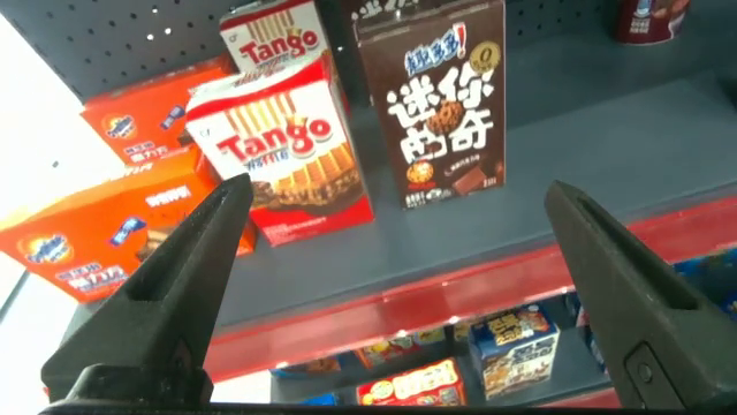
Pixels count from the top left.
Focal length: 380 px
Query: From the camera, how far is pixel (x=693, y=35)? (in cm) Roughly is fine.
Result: 42 cm
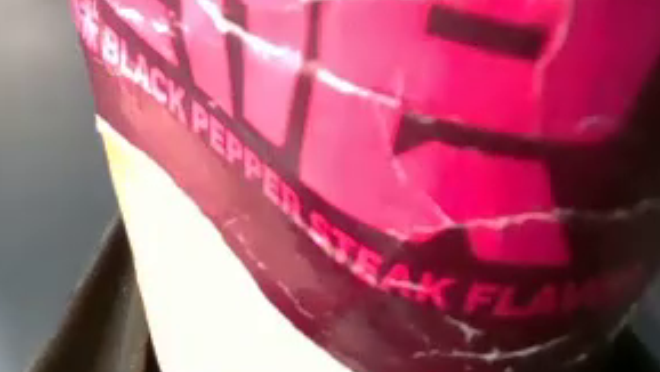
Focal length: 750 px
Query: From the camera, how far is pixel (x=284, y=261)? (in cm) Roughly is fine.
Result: 6 cm
